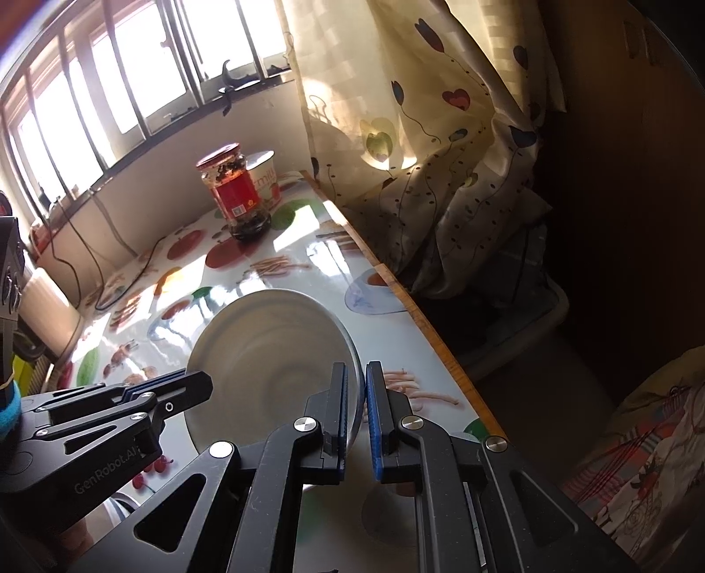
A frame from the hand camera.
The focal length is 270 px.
(1) Compute the depth of the white cup at pixel (265, 176) in camera coordinates. Answer in cm. Tell me briefly.
Solution: That's 38.0cm.
(2) Compute the depth of point (411, 99) in camera coordinates. Answer in cm. Tell me briefly.
Solution: That's 35.5cm.
(3) Compute the depth of the white bowl at pixel (273, 353) in camera coordinates. Answer in cm. Tell me briefly.
Solution: That's 15.9cm.
(4) Compute the depth of the red label at pixel (236, 194) in camera coordinates. Answer in cm. Tell me briefly.
Solution: That's 31.2cm.
